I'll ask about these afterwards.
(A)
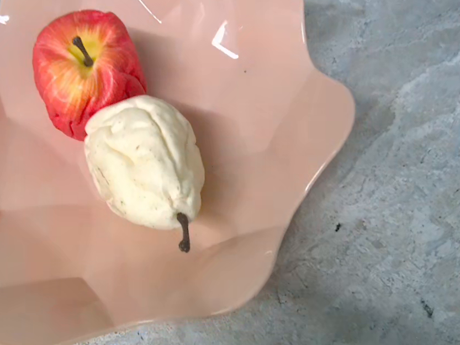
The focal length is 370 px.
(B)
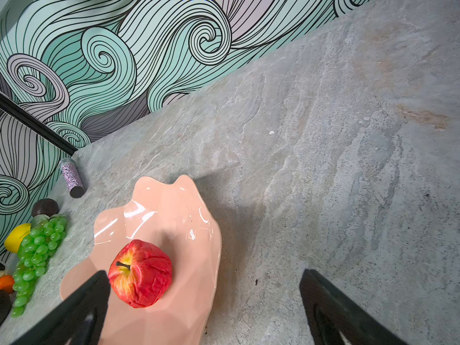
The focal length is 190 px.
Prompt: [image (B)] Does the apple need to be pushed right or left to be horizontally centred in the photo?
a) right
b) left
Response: a

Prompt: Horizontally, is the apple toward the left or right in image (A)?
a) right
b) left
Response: b

